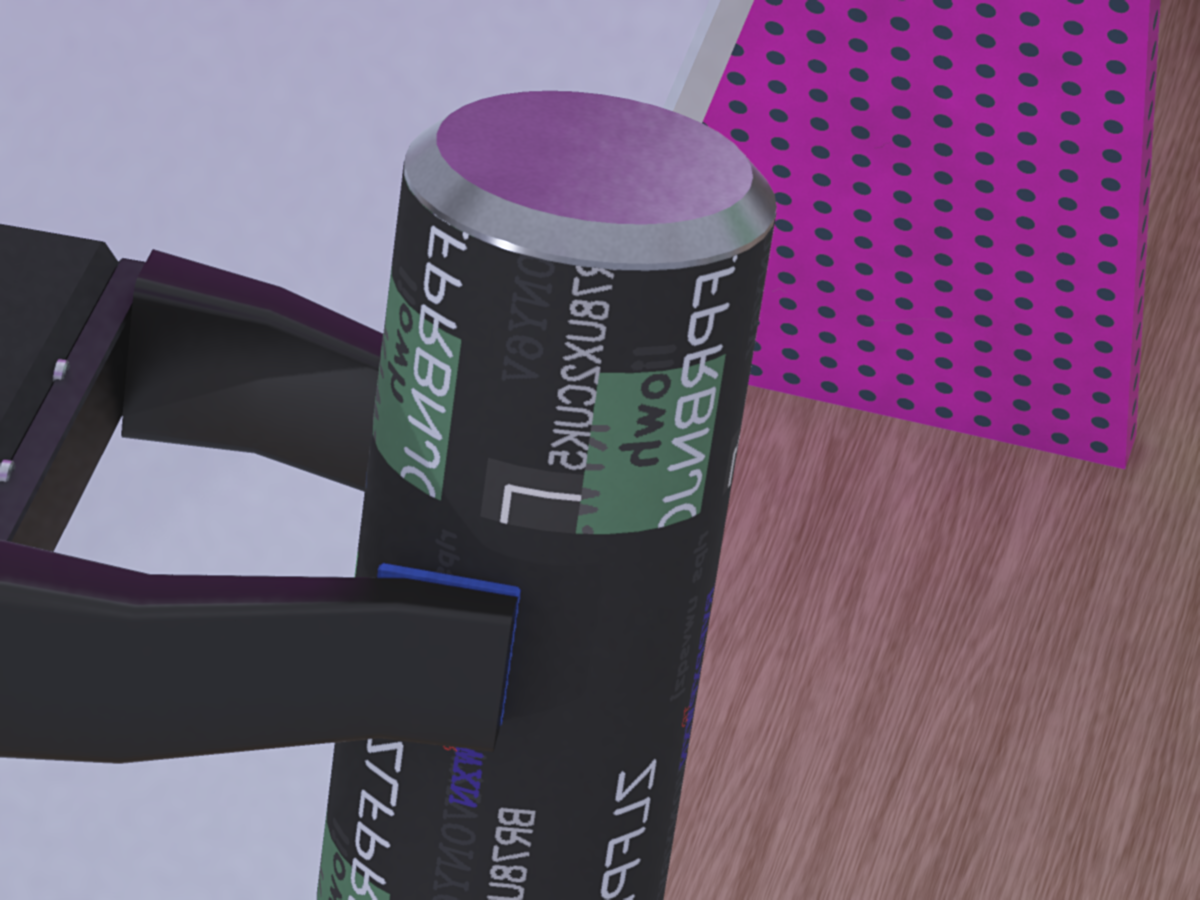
1. How far away does the can at (556, 483) sit from the point where this was shot?
0.594 m
2. need distance the can at (556, 483) to the spot at (659, 294)
0.032 m
3. Tell me if the spot at (259, 747) is beyond 1 m from the camera.
no
4. closer one? the spot at (659, 294) / the spot at (812, 18)
the spot at (659, 294)
5. Is the spot at (395, 802) nearer to the camera than the spot at (909, 302), or the other way round?
the spot at (395, 802)
6. how far between the spot at (468, 747) and the spot at (259, 747)
0.030 m
7. Give the depth of the spot at (468, 747) relative to the camera.
0.604 m
8. camera to the spot at (1039, 73) distance pls
1.714 m
